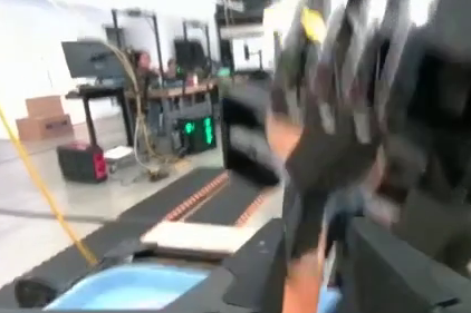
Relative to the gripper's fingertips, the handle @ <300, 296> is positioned 5mm to the left, 17mm down and 5mm back.
